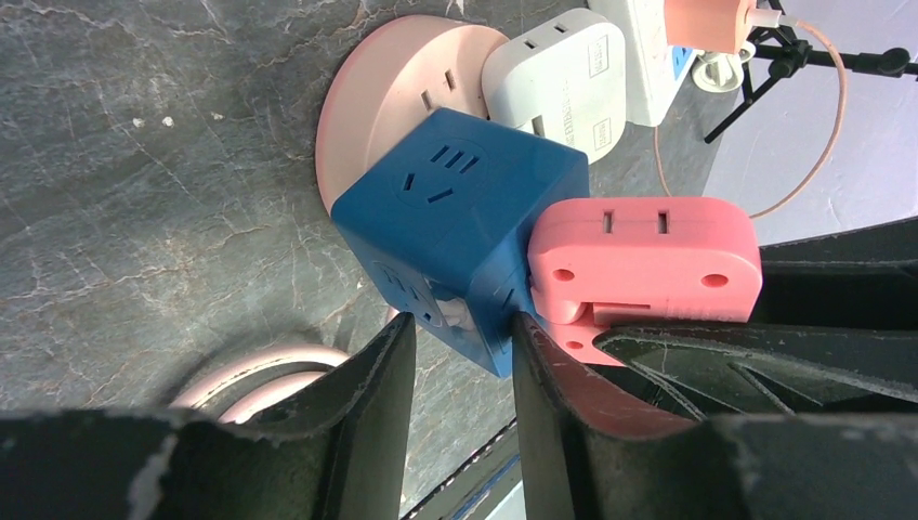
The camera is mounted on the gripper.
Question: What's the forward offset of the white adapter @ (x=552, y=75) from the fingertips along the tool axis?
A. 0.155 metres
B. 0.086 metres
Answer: B. 0.086 metres

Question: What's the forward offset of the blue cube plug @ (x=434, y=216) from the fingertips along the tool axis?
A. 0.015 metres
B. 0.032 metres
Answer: A. 0.015 metres

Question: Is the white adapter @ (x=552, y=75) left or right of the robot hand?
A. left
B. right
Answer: B. right

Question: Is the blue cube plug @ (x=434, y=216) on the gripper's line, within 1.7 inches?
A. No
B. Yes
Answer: B. Yes

